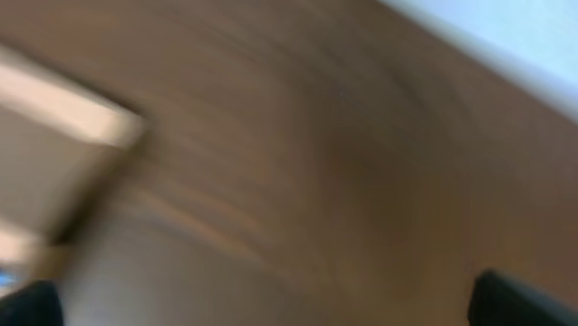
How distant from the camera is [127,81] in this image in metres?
0.396

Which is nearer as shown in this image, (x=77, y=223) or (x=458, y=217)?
(x=77, y=223)

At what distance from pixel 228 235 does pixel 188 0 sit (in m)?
0.250

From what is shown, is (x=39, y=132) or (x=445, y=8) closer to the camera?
(x=39, y=132)

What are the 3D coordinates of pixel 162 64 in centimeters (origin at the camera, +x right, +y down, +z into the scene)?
(-12.9, -10.1, 41.0)

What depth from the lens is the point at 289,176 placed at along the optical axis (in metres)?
0.425

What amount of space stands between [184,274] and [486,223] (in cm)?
33.5

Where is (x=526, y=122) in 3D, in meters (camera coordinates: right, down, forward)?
(0.289, -0.050, 0.522)

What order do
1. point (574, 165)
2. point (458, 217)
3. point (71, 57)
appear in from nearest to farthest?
point (71, 57)
point (458, 217)
point (574, 165)

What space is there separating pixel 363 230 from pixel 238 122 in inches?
6.71

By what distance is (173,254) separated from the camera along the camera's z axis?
1.242 ft

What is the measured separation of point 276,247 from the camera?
407 millimetres

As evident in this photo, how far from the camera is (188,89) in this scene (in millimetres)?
412

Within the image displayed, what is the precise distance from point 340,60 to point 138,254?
0.296 metres

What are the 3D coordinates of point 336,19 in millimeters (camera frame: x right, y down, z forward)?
(54, -165, 476)

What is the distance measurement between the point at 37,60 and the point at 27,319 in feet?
1.236

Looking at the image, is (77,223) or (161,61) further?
(161,61)

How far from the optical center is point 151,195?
0.383 meters

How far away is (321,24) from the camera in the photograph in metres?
0.469

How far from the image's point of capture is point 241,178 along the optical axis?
41.1 centimetres

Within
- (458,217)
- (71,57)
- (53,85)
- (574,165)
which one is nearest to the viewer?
(53,85)

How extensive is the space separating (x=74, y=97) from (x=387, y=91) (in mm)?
329

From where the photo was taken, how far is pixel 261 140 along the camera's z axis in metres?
0.424
